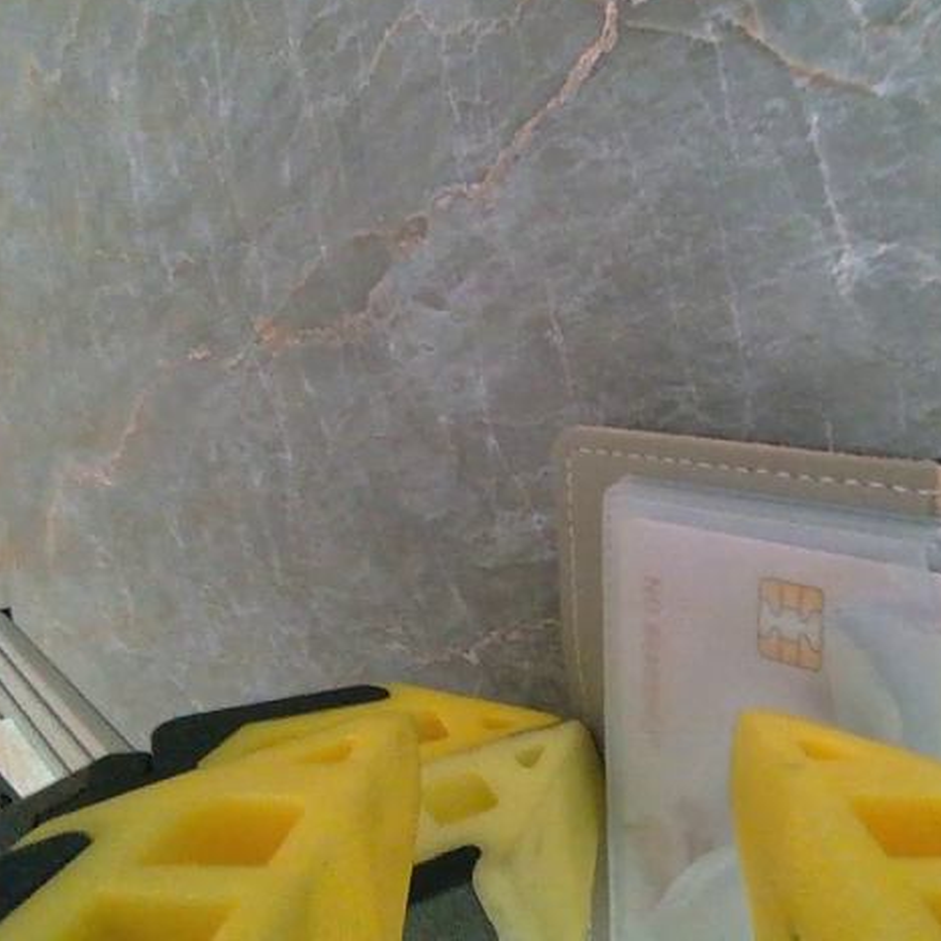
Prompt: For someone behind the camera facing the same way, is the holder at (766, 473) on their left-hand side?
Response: no

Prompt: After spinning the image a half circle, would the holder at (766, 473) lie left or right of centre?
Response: left

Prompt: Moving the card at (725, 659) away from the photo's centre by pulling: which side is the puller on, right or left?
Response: right

